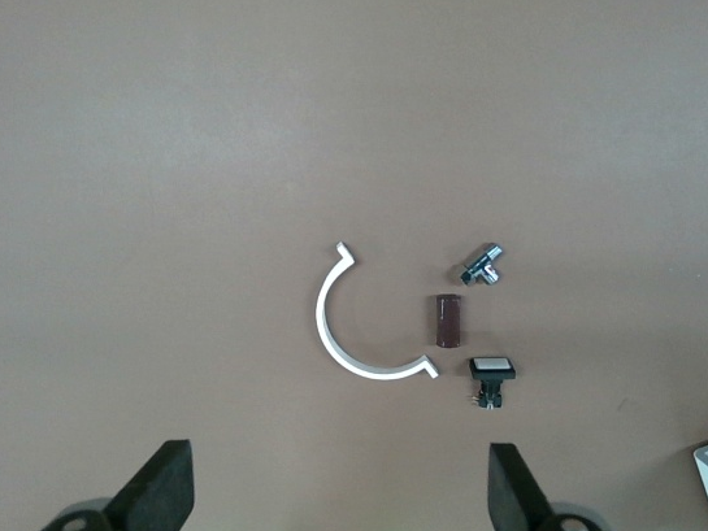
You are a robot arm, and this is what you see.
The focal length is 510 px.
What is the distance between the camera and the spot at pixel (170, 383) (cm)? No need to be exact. I'd estimate 65 cm.
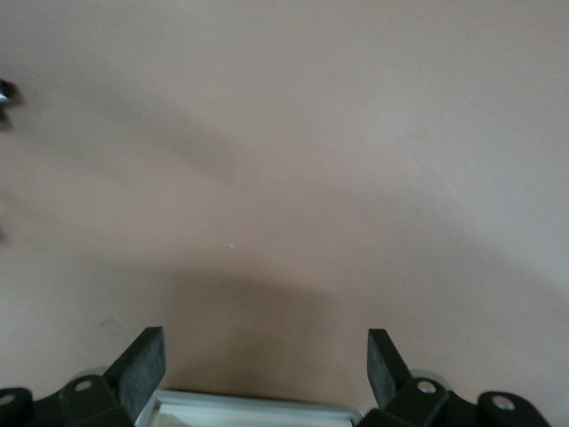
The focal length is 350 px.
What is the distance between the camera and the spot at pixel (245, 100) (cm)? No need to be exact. I'd estimate 32 cm.
